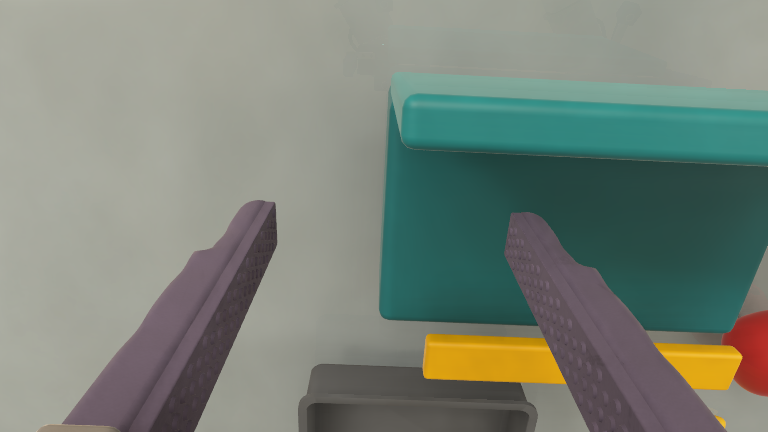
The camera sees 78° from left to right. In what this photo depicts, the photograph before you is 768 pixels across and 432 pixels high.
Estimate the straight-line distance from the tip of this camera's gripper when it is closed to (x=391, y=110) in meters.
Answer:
0.13

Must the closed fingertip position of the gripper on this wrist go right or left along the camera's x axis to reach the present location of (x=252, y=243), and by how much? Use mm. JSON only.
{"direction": "left", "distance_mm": 40}

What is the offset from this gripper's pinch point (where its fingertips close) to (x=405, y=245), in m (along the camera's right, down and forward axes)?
(0.011, 0.015, 0.148)

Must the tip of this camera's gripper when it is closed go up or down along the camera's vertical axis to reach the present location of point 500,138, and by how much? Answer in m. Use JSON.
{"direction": "up", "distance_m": 0.025}

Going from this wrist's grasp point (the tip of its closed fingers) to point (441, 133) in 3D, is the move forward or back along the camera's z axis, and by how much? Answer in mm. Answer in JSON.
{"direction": "back", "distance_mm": 44}

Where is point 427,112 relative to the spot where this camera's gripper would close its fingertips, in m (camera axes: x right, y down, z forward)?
(0.008, -0.031, -0.046)

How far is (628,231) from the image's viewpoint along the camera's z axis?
31.2 cm

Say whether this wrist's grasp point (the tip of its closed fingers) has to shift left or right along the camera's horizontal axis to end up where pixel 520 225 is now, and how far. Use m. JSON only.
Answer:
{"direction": "right", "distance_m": 0.041}

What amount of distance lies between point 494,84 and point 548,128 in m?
0.07

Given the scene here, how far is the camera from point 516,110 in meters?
0.12

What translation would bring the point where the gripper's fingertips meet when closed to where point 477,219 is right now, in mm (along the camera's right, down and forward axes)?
(57, -2, 140)

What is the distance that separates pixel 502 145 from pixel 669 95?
3.51 inches

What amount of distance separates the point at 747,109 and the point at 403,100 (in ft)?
0.30

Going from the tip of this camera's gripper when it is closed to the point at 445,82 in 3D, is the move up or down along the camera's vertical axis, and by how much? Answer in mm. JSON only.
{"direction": "up", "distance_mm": 55}

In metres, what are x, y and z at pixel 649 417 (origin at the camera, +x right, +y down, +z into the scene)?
(0.046, 0.035, 0.083)

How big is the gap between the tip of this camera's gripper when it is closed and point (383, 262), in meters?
0.16

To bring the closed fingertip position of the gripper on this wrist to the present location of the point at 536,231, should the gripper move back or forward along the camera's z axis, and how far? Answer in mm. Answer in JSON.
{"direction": "back", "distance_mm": 18}

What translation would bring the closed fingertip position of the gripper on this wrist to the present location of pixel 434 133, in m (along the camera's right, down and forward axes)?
(0.010, -0.026, -0.044)

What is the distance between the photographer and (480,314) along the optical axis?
0.34 m

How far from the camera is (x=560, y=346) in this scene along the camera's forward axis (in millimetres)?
118
